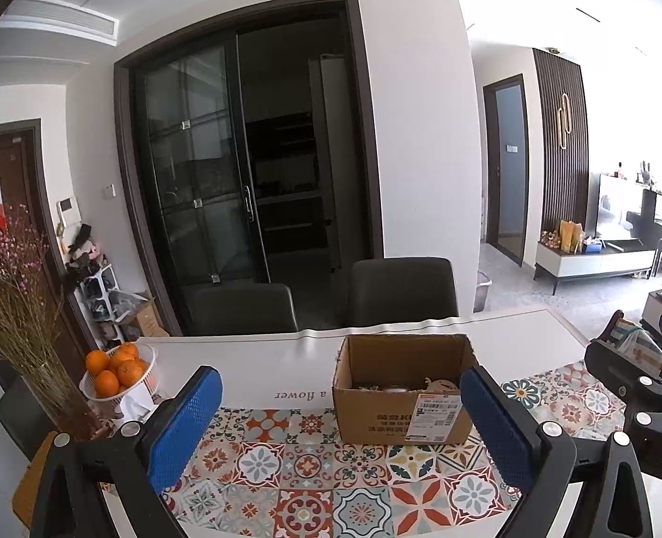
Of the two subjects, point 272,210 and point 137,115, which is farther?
point 272,210

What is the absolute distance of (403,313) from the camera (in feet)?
3.20

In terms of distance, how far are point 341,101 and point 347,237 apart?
2.820 feet

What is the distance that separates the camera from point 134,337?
5.556 ft

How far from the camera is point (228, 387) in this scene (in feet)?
2.12

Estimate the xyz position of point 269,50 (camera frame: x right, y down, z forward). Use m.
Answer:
(-0.757, -2.618, 2.681)

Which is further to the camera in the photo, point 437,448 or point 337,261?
point 337,261

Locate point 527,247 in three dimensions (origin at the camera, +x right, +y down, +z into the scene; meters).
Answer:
(2.096, -0.267, 2.582)

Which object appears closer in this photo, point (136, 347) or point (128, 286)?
point (136, 347)

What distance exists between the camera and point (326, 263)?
3.35 m

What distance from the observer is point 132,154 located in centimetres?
147.0

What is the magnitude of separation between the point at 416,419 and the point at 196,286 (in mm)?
1866

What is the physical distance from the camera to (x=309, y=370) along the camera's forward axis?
27.15 inches

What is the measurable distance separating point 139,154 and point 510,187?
4068mm

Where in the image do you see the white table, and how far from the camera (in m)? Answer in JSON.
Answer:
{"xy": [269, 362], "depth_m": 0.729}

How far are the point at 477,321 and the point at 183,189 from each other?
1.76m

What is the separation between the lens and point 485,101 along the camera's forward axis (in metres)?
2.93

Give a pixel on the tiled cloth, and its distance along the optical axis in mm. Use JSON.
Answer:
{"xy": [344, 485], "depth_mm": 388}

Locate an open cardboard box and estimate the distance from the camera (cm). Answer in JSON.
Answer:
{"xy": [403, 411], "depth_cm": 40.5}

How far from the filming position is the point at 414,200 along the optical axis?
1522mm
